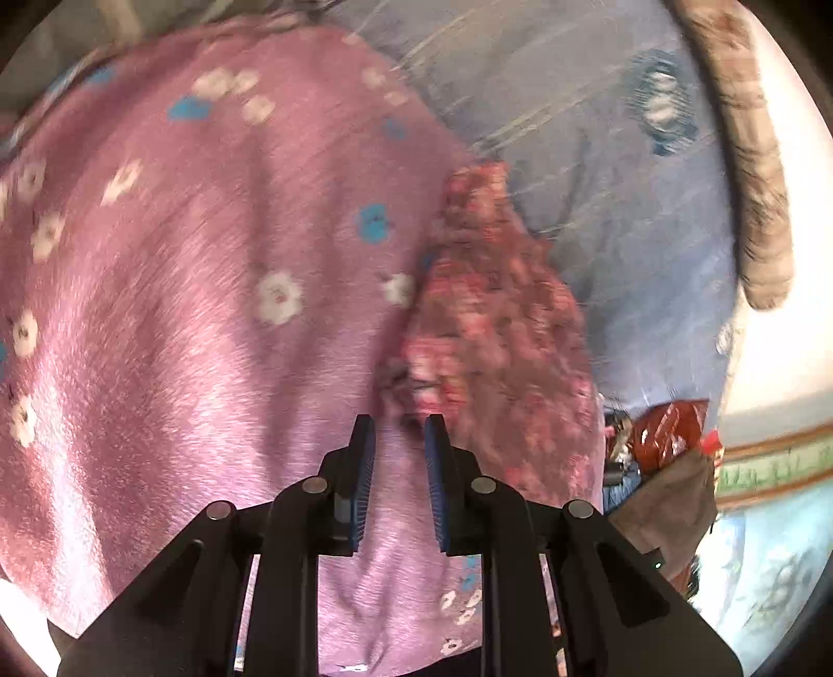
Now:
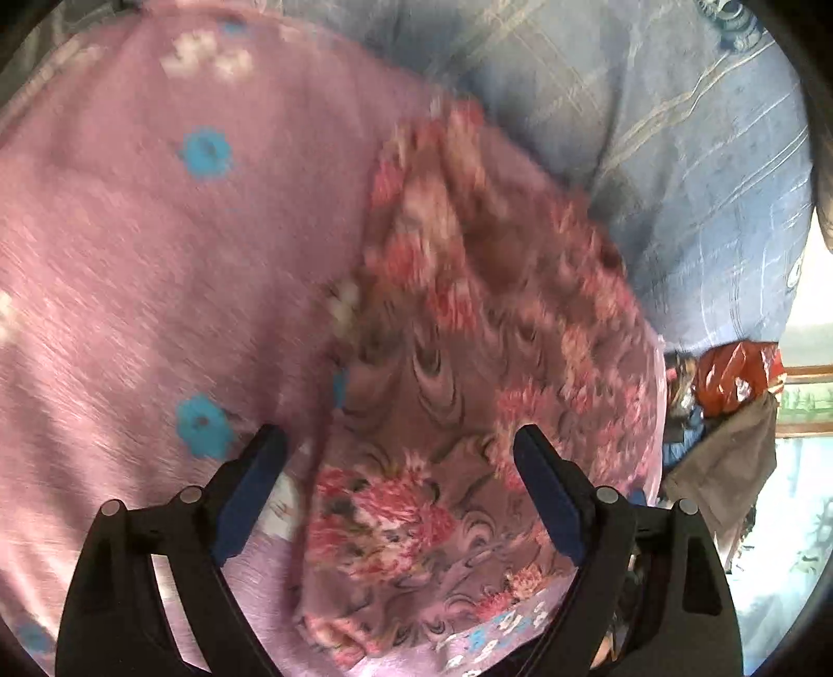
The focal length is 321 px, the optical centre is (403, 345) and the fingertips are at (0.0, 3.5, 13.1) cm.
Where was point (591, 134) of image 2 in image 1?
[556, 207]
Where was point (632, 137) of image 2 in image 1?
[583, 212]
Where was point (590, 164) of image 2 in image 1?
[553, 226]
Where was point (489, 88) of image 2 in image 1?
[506, 163]
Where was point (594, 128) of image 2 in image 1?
[559, 203]
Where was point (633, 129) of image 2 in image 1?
[584, 207]
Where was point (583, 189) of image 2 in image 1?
[548, 244]
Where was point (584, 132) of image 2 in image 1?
[552, 204]
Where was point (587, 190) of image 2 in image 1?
[550, 245]
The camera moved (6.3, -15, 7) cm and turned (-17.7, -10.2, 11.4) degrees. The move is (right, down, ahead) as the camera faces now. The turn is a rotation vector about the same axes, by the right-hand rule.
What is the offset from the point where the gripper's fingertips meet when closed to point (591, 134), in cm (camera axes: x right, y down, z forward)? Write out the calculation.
In image 1: (556, 207)
Lens distortion: noticeable, but triangulation still works here
Corrected for the turn = (556, 207) rotated by (17.7, 10.2, -11.4) degrees = (630, -12)
Parallax in y = -12 − 134 = -146 px
Pixels from centre = -12 − 345 = -357 px
Depth = (focal length × move down − pixels from centre × move ahead) / parallax = (321 × (-15) − (-357) × 7) / (-146) = (-4815 − (-2499)) / (-146) = -2316 / (-146) = 15.9 cm
Right of the camera ≈ 13.1 cm
Down from the camera ≈ -14.7 cm
From the fingertips = (right, down, depth) − fingertips = (13.1, -14.7, 15.9) − (0.0, 3.5, 13.1) = (13.1, -18.2, 2.8) cm
Would closing now pinch that exact spot? no
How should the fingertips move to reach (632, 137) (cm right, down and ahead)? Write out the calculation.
In image 1: (583, 212)
Lens distortion: noticeable, but triangulation still works here
Corrected for the turn = (583, 212) rotated by (17.7, 10.2, -11.4) degrees = (672, -18)
Parallax in y = -18 − 137 = -155 px
Pixels from centre = -18 − 345 = -363 px
Depth = (focal length × move down − pixels from centre × move ahead) / parallax = (321 × (-15) − (-363) × 7) / (-155) = (-4815 − (-2541)) / (-155) = -2274 / (-155) = 14.7 cm
Right of the camera ≈ 16.3 cm
Down from the camera ≈ -14.7 cm
From the fingertips = (right, down, depth) − fingertips = (16.3, -14.7, 14.7) − (0.0, 3.5, 13.1) = (16.3, -18.2, 1.6) cm
Would closing now pinch that exact spot? no
